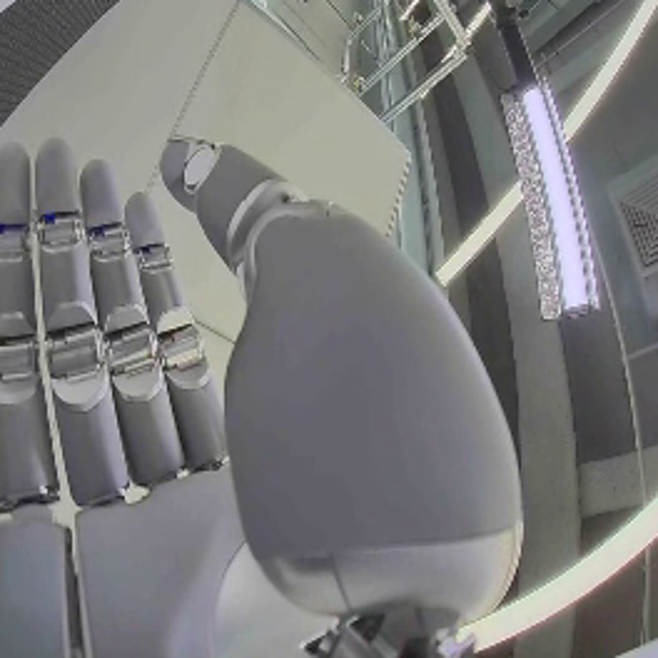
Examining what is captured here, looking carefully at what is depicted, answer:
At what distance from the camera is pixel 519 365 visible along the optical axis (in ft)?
7.182

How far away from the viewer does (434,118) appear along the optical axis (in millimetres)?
3064

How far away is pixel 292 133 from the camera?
1326 millimetres

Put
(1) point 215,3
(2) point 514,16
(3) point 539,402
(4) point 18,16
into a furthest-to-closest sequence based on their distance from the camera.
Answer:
(3) point 539,402, (1) point 215,3, (2) point 514,16, (4) point 18,16

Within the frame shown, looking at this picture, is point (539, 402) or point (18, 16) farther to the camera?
point (539, 402)

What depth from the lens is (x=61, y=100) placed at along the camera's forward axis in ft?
2.660

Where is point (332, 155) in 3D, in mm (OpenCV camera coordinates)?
(33, -615, 1438)

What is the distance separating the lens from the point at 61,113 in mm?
827

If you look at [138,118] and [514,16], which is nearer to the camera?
[514,16]

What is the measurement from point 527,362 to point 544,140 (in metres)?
1.879

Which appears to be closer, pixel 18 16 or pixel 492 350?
pixel 18 16

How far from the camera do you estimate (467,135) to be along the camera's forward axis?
2.767 metres

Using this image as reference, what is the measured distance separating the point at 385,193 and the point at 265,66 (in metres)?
0.756

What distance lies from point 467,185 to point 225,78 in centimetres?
227.4

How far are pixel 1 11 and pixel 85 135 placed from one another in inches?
40.96

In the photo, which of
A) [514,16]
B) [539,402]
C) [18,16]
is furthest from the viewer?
[539,402]

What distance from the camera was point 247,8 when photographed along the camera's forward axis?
3.443 feet

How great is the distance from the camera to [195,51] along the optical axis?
1.033 metres

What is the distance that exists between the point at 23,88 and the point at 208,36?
1054 mm

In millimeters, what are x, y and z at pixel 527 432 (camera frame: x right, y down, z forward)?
(1310, 559, 2060)

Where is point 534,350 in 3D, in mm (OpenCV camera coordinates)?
(1378, 146, 2102)

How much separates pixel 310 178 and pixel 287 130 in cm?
19.5

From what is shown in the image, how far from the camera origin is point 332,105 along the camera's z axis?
1362 mm
